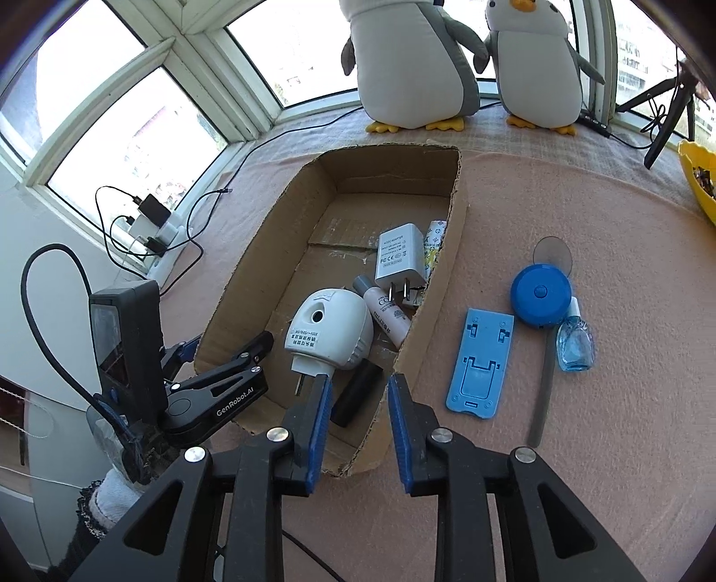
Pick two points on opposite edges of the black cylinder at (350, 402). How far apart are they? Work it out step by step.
True size: about 5.3 cm
Edges: (336, 425), (375, 364)
Size in the image = sqrt((375 - 336)^2 + (425 - 364)^2) = 72 px
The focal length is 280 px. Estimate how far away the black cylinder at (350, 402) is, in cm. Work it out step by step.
Distance from the camera = focal length * true size / size in the image = 280 * 5.3 / 72 = 20.6 cm
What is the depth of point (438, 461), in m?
0.067
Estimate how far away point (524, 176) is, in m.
0.233
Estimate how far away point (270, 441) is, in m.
0.072
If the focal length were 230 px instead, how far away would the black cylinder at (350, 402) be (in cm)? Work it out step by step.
Distance from the camera = focal length * true size / size in the image = 230 * 5.3 / 72 = 16.9 cm
